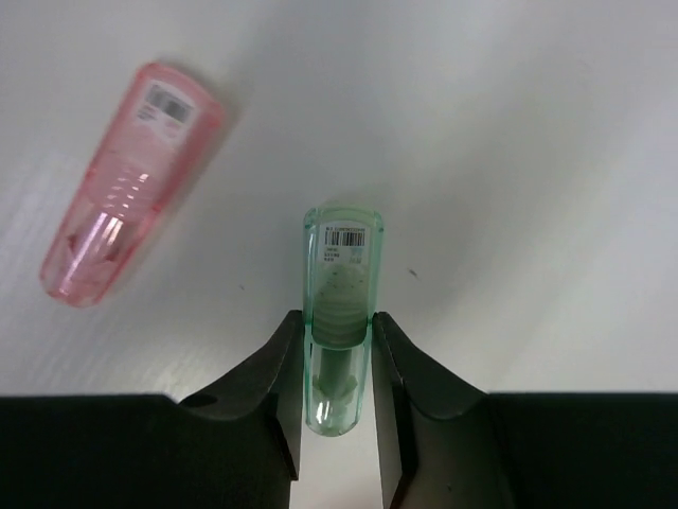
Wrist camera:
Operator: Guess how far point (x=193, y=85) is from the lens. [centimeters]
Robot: 13.4 centimetres
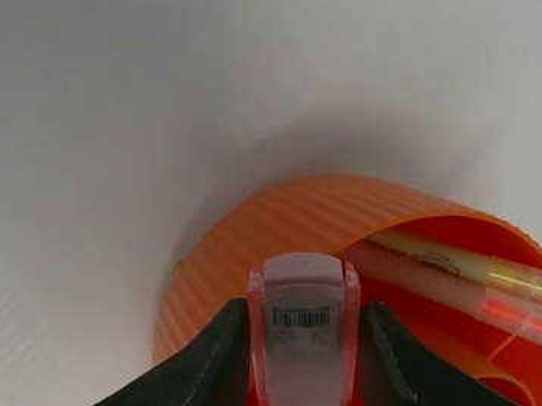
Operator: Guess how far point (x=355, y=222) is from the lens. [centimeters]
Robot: 17.8 centimetres
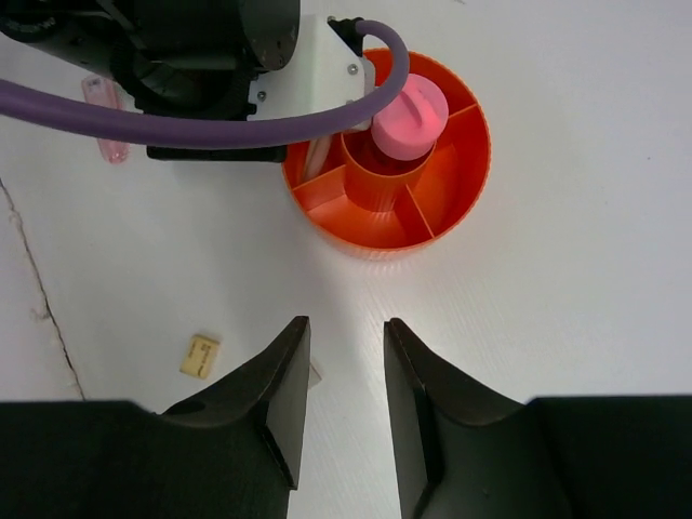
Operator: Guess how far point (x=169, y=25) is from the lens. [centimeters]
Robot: 15.3 centimetres
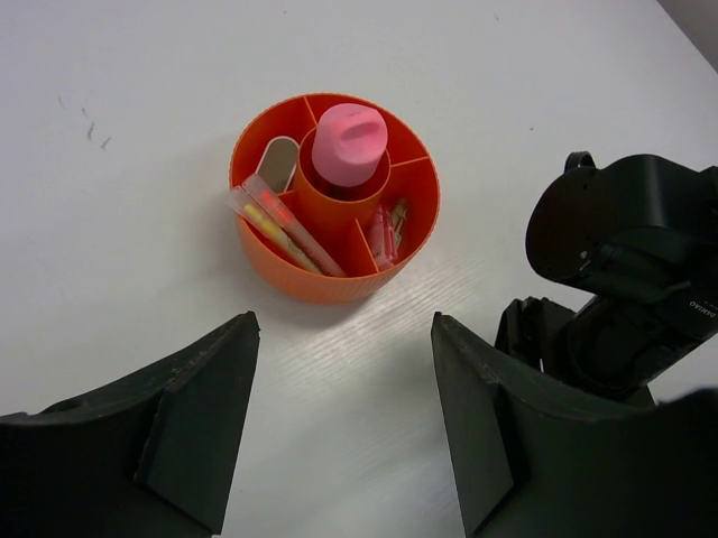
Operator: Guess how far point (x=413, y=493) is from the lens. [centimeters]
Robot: 33.7 centimetres
